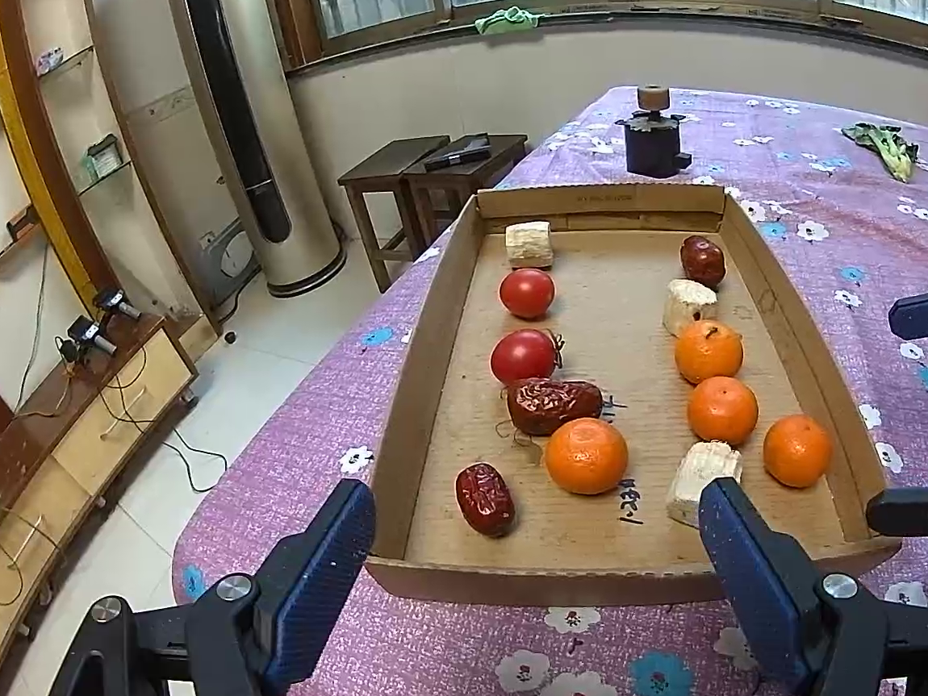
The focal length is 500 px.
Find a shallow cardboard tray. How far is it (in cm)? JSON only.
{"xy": [616, 239], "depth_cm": 37.8}
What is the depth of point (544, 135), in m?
1.54
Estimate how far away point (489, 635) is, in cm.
16.8
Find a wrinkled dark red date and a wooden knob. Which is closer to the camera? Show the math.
Wrinkled dark red date: at (482, 493), depth ≈ 19.3 cm
Wooden knob: at (652, 97), depth ≈ 44.2 cm
Compare the depths: 19.3 < 44.2
Closer to the camera: wrinkled dark red date
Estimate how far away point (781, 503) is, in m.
0.20
